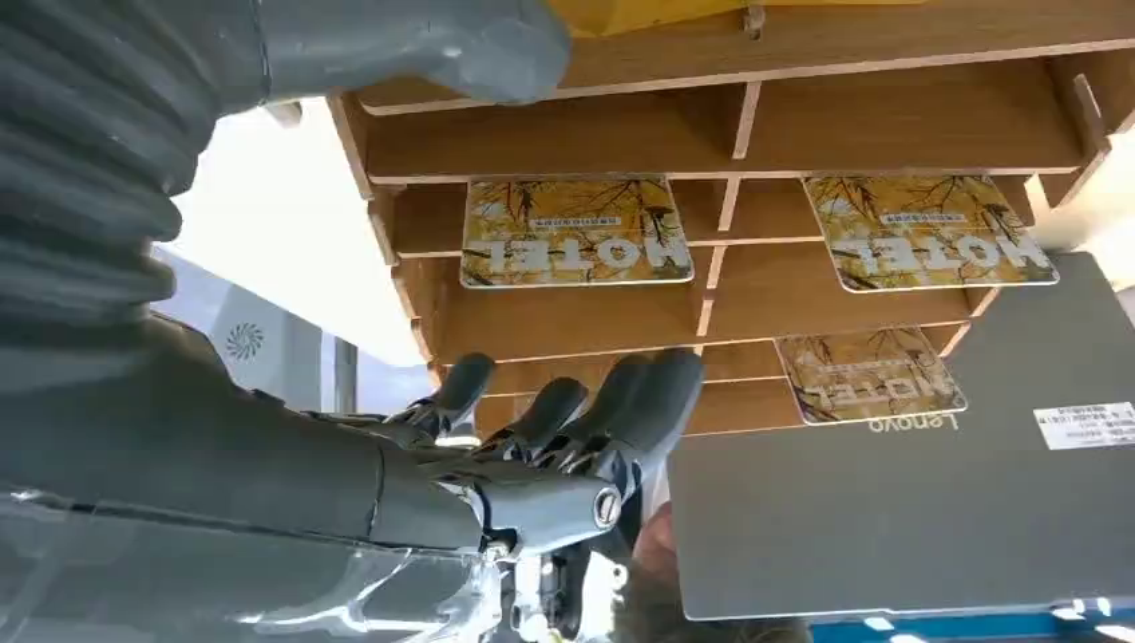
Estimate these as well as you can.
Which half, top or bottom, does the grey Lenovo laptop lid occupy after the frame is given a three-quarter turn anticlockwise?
bottom
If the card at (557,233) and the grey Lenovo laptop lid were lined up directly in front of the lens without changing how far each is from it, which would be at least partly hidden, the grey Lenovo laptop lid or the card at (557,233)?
the grey Lenovo laptop lid
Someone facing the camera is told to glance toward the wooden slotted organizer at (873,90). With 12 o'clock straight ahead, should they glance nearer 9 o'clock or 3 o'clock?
9 o'clock
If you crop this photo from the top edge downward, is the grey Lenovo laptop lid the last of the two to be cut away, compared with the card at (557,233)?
yes
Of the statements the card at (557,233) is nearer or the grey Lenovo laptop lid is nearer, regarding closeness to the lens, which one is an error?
the grey Lenovo laptop lid is nearer
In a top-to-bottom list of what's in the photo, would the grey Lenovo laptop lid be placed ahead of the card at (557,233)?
no
